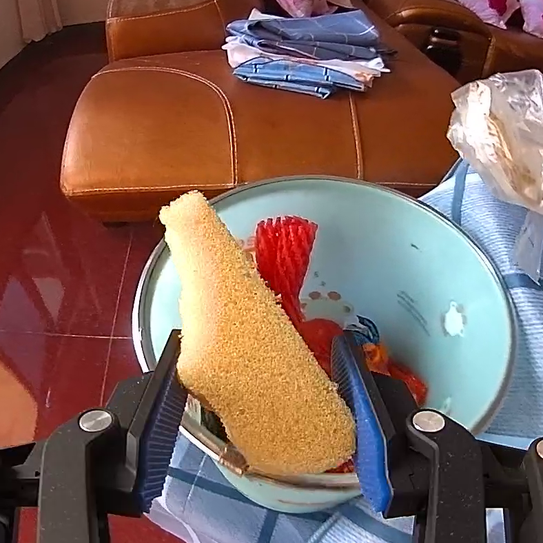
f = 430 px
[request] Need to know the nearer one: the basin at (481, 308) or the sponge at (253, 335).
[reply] the sponge
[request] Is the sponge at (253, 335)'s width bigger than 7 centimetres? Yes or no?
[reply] no
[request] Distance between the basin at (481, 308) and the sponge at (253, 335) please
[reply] about 20.7 centimetres
